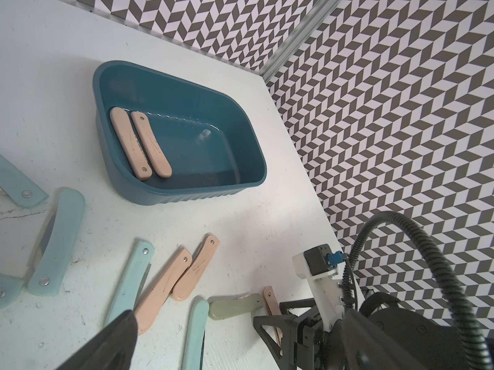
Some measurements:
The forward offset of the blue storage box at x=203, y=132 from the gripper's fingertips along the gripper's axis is 34.6 cm.
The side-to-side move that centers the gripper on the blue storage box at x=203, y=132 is 5.0 cm to the left.
